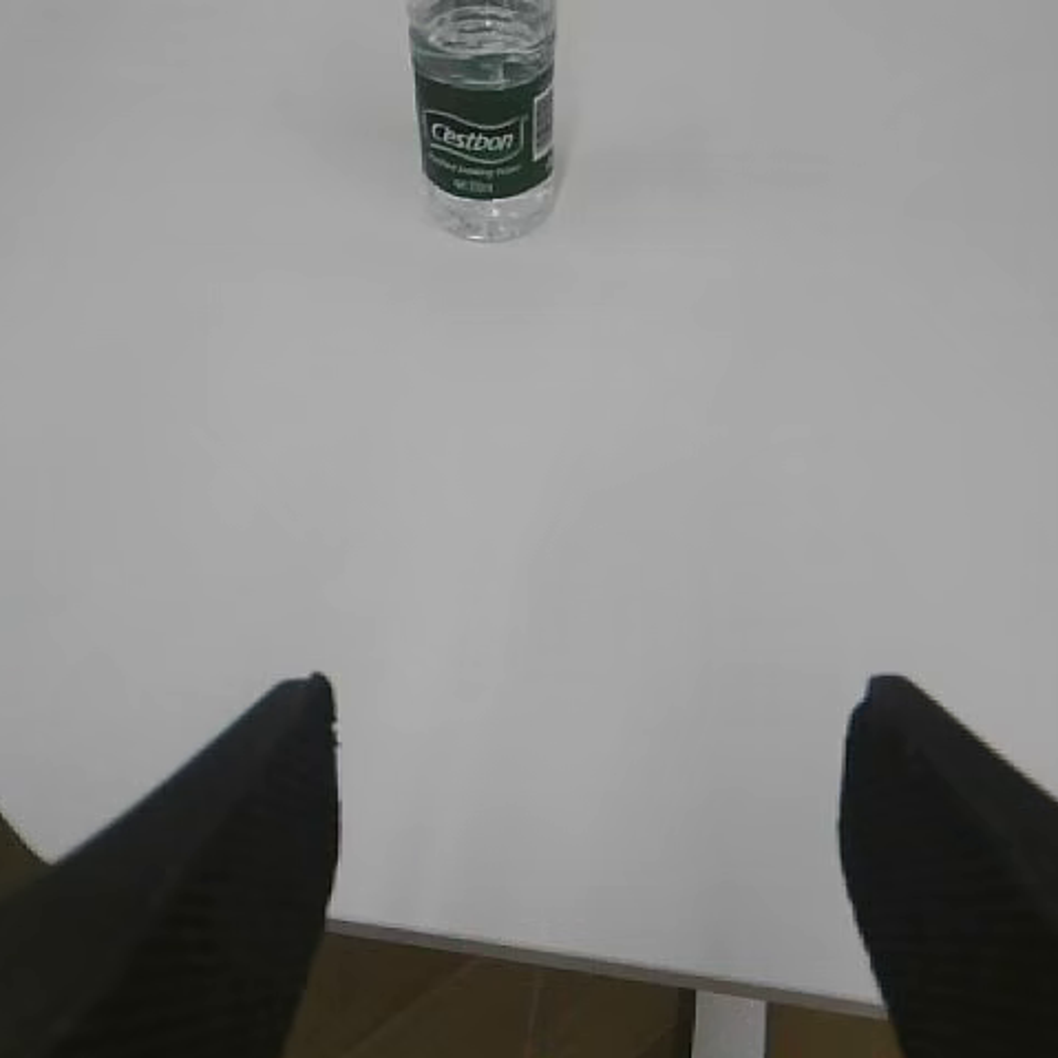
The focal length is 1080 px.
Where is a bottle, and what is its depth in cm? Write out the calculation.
Location: (484, 120)
Endpoints: (418, 121), (553, 121)
Size in pixels = 553 - 418 = 135 px
Actual size ≈ 5.7 cm
Depth = focal length * actual size / size in pixels = 1080 * 5.7 / 135 = 45.6 cm
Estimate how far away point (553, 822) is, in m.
0.34
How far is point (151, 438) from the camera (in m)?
0.42
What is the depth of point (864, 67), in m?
0.59
